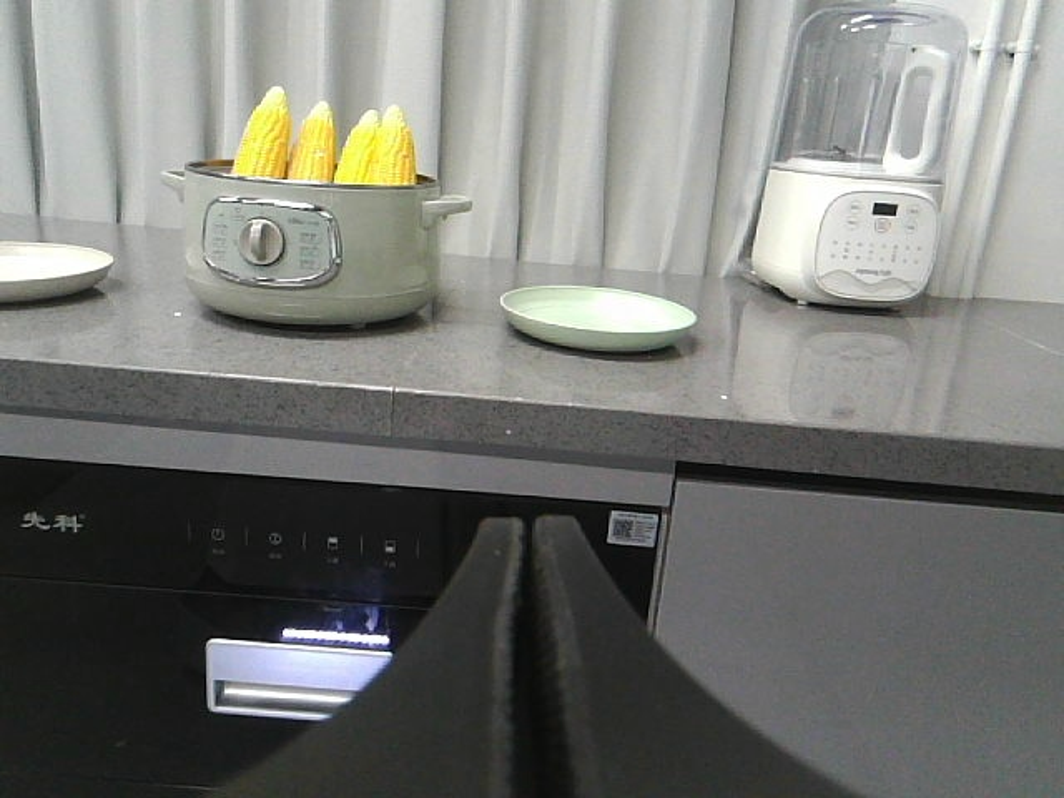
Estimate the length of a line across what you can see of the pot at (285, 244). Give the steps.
Real size ≈ 23.1 cm
Edges: (185, 236), (438, 257)
Size in the image = √((438 − 185)² + (257 − 236)²) = 254 px
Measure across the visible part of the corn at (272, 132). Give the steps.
Real size ≈ 4.2 cm
Edges: (245, 129), (288, 134)
Size in the image = √((288 − 245)² + (134 − 129)²) = 43 px
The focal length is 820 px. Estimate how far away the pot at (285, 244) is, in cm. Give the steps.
Depth = focal length × real size / size in the image = 820 × 23.1 / 254 = 74.6 cm
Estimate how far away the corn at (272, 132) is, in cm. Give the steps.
Depth = focal length × real size / size in the image = 820 × 4.2 / 43 = 80.1 cm
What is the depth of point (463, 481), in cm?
66.5
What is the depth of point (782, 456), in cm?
63.7
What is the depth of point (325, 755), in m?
0.062
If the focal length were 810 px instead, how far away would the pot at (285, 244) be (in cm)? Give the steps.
Depth = focal length × real size / size in the image = 810 × 23.1 / 254 = 73.7 cm
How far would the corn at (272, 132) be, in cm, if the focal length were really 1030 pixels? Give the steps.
Depth = focal length × real size / size in the image = 1030 × 4.2 / 43 = 100.6 cm
